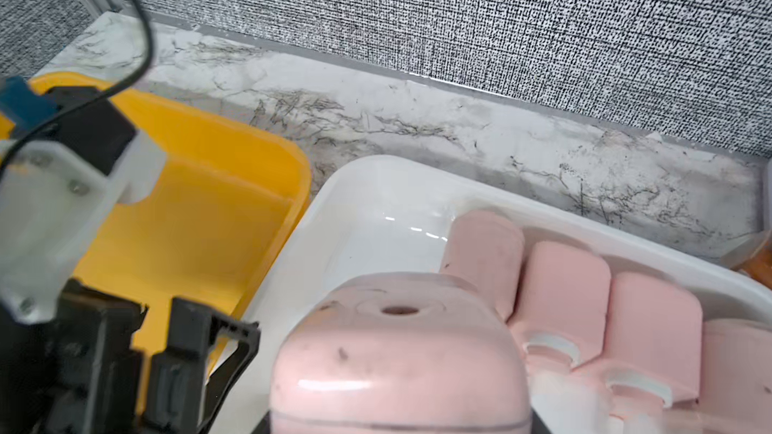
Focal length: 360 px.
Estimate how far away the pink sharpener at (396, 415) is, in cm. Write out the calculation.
True size ≈ 4.8 cm
Edge pixels: (271, 415), (530, 415)
Size in pixels = 530 − 271 = 259 px
Depth = focal length × true size ÷ size in pixels = 360 × 4.8 ÷ 259 = 6.7 cm
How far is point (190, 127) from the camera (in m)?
0.364
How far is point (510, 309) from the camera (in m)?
0.245
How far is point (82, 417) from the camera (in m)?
0.136
